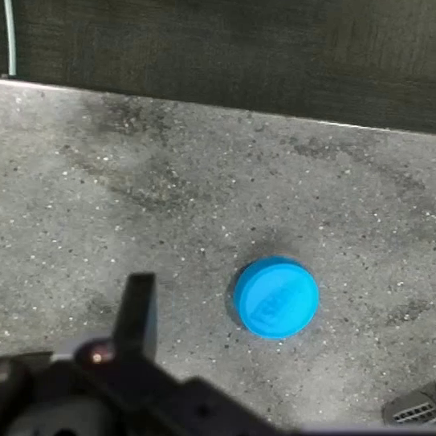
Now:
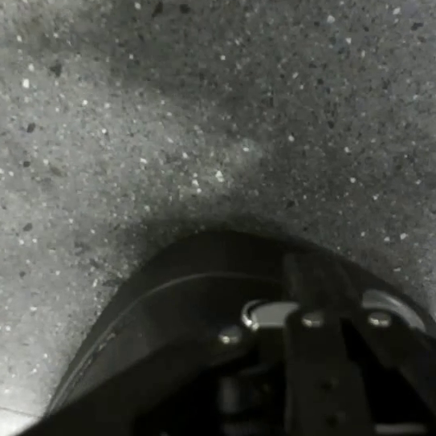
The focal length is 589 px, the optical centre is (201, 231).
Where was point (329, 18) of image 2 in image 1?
[32, 256]
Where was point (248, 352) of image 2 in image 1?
on the gripper
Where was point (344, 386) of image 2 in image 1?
on the gripper
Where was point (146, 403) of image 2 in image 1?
on the gripper
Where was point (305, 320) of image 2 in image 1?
on the gripper
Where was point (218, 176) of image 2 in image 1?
[6, 333]
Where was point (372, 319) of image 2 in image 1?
on the gripper
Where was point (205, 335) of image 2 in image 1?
on the gripper
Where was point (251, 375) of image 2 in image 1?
on the gripper
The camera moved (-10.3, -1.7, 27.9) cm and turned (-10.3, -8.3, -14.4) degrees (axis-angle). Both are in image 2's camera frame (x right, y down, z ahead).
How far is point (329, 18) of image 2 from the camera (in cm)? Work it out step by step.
In image 1: (32, 256)
Lens distortion: small
Corrected for the turn = (32, 256) rotated by (10.3, 8.3, 14.4) degrees = (131, 120)
Disparity in x = 131 − 329 = -198 px
Pixels from centre = 131 − 201 = -70 px
Depth = (focal length × move right − pixels from centre × move ahead) / disparity = (589 × (-10.3) − (-70) × 27.9) / (-198) = (-6066.7 − (-1953)) / (-198) = -4113.7 / (-198) = 20.8 cm
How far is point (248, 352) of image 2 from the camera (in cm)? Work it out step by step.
In image 1: it moves with the camera, so can't triangulate
Depth ≈ 11.8 cm
